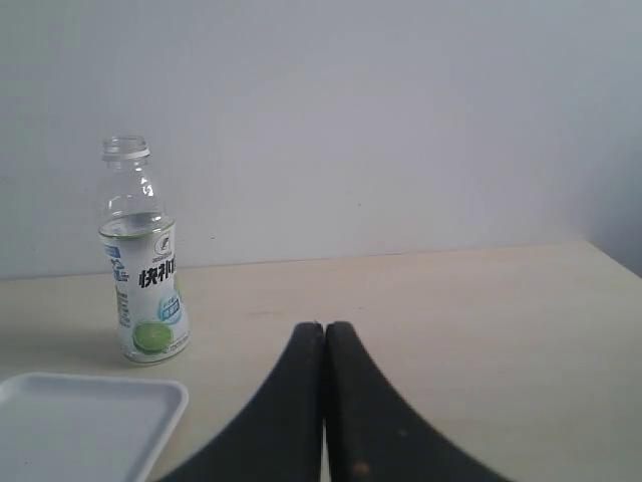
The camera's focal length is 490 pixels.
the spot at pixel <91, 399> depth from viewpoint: 0.47 meters
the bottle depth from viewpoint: 0.48 meters
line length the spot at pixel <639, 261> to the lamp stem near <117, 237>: no lamp stem in this image
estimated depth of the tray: 0.46 meters
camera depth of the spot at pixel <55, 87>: 0.62 meters
